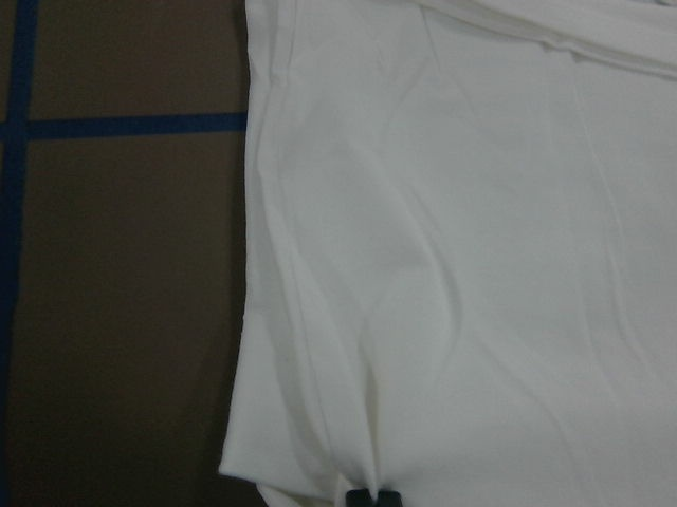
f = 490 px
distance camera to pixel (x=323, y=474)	7.0 inches
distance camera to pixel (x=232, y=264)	8.3 inches
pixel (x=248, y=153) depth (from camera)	8.9 inches
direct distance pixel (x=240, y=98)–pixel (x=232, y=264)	3.3 inches
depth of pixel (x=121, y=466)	7.2 inches
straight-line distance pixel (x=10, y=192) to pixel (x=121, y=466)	4.9 inches
